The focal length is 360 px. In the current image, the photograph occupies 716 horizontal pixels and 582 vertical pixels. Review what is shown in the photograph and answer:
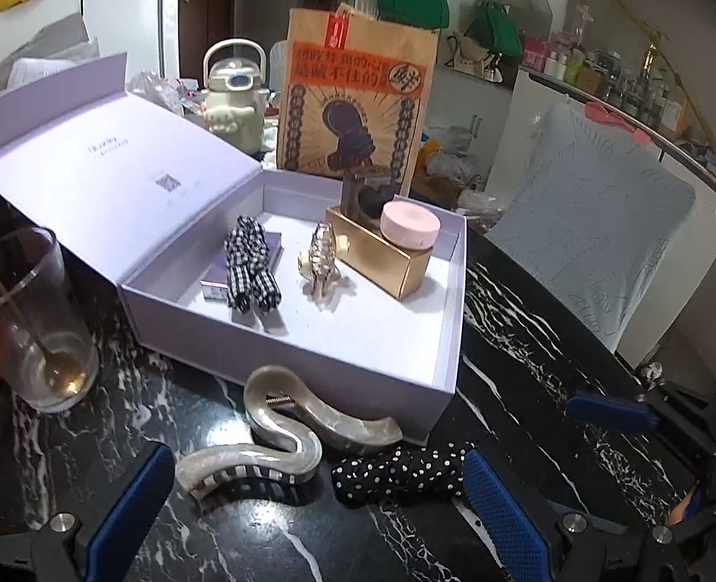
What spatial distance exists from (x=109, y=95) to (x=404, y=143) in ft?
1.149

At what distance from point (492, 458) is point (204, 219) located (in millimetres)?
281

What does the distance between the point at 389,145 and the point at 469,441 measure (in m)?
0.302

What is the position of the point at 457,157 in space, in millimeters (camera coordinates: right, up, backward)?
(580, 770, -1933)

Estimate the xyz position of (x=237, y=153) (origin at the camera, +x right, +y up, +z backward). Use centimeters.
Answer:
(-12.5, 15.3, -36.1)

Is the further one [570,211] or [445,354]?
[570,211]

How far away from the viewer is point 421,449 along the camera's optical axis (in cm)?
21.5

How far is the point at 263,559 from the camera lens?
14.8cm

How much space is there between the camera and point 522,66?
1390mm

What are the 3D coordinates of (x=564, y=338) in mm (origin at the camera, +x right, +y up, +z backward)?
(213, -40, -327)

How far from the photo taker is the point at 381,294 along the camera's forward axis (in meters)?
0.320

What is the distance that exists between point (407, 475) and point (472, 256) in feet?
0.950

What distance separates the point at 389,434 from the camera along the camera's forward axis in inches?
7.46

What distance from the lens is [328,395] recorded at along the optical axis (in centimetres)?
21.0

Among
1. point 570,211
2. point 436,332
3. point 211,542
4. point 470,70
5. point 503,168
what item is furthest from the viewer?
point 470,70

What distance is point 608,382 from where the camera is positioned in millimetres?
291

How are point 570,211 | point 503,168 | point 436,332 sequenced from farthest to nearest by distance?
point 503,168 → point 570,211 → point 436,332

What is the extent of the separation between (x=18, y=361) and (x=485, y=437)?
1.016ft

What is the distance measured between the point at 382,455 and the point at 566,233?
0.797m

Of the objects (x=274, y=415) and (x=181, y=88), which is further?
(x=181, y=88)

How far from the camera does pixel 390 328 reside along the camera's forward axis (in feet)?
0.953

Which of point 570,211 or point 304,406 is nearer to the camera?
point 304,406

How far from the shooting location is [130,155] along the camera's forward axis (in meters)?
0.274
